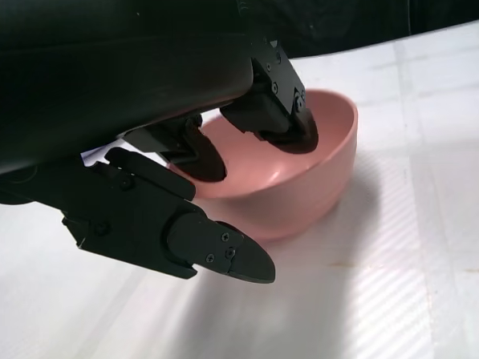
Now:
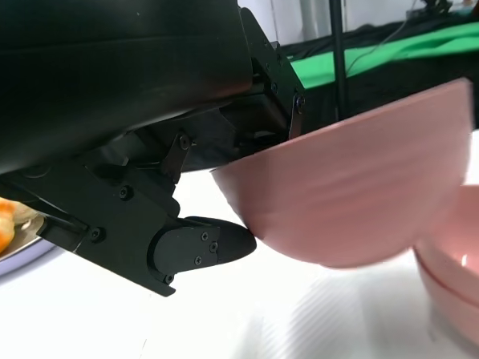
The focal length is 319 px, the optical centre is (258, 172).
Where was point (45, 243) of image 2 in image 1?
hidden
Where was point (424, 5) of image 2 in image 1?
out of view
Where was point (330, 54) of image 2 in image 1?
out of view
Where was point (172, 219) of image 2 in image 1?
on the gripper
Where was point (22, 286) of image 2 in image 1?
hidden
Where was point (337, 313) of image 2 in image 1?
[383, 182]
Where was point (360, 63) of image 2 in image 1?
out of view
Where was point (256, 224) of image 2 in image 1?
moved
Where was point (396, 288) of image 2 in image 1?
[463, 156]
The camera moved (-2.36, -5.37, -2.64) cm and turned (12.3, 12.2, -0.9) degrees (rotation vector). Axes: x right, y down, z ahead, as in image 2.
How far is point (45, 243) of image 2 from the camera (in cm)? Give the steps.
Same point in image 1: hidden, so can't triangulate
Depth by eye ≈ 38.3 cm
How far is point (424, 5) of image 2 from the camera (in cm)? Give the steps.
Same point in image 1: out of view, so can't triangulate
Depth by eye ≈ 117.7 cm
